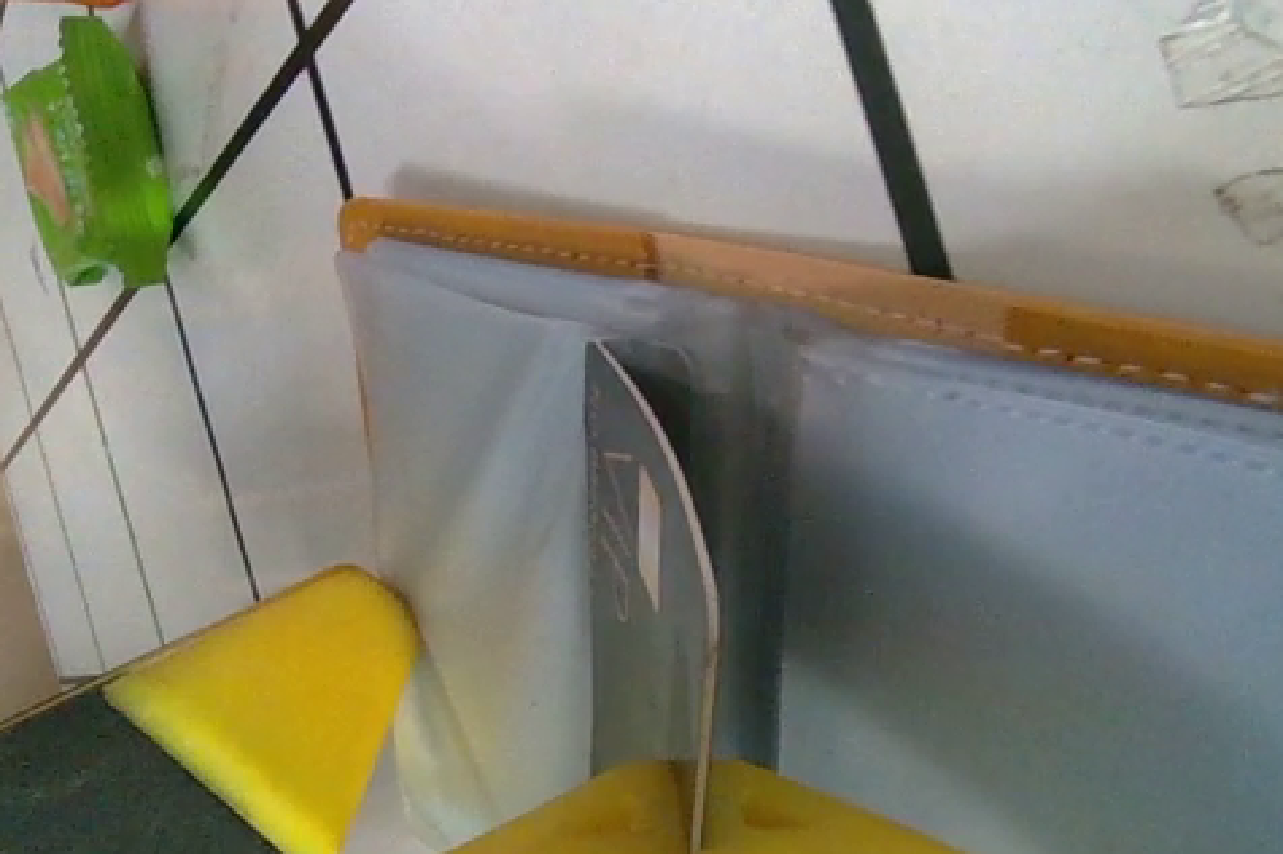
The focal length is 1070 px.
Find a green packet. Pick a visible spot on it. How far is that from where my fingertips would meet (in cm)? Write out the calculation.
Where the fingertips would meet: at (691, 829), depth ≈ 9.3 cm
Green packet: at (84, 130), depth ≈ 21.5 cm
Forward = object depth - fingertip depth = 21.5 - 9.3 = 12.2 cm
Right of the fingertips ≈ -12.1 cm
Down from the fingertips ≈ -9.7 cm
Straight-line distance = √(forward² + right² + down²) = √(12.2² + (-12.1)² + (-9.7)²) = 19.7 cm
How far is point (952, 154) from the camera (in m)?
0.087
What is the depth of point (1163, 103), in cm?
7.3
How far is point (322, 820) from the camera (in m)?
0.132
